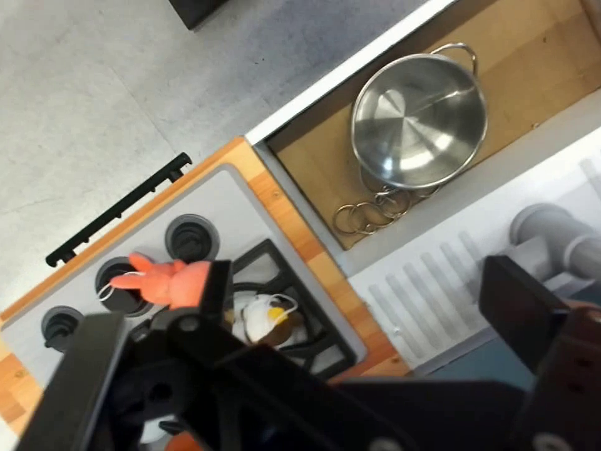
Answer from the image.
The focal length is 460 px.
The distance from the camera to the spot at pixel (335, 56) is 36.2 in.
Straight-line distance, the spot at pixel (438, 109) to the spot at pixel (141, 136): 28.8 in.
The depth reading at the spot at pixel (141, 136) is 38.7 in.
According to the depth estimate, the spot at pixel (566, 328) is 4.5 in from the camera.
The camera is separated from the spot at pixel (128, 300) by 15.9 in.
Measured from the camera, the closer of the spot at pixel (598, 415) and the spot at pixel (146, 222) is the spot at pixel (598, 415).
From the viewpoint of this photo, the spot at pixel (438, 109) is 17.0 in away.
